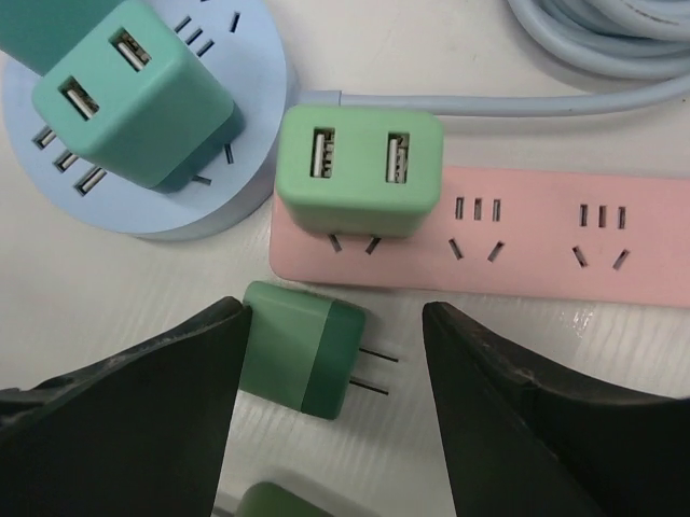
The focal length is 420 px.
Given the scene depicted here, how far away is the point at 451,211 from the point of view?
146 millimetres

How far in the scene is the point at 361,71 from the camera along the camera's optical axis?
177mm

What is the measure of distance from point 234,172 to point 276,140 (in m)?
0.02

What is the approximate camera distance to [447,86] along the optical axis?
17.4cm

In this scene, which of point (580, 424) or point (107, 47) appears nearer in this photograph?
point (580, 424)

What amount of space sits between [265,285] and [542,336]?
4.41 inches

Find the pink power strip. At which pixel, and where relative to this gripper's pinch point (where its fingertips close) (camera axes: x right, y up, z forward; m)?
(539, 242), offset (0.070, 0.023, -0.005)

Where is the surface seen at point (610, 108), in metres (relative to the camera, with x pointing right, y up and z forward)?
(0.096, 0.053, 0.150)

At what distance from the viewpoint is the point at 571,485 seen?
0.06 meters

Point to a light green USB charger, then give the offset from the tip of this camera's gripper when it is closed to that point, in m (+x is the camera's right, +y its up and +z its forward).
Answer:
(359, 173), offset (0.007, 0.038, -0.048)

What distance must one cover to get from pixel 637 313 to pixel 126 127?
19.2 centimetres

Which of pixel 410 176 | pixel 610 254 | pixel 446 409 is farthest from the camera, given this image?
pixel 610 254

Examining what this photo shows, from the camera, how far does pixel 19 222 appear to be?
18.3cm

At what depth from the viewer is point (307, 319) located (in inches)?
5.86

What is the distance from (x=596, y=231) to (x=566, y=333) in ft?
0.16

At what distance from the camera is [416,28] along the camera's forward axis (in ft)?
0.58

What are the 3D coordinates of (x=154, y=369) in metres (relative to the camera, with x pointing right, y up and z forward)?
(-0.037, -0.023, 0.083)

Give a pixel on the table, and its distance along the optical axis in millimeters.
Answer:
(65, 291), 182 millimeters

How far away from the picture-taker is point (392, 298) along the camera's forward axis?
173mm

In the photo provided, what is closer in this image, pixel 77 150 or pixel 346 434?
pixel 77 150
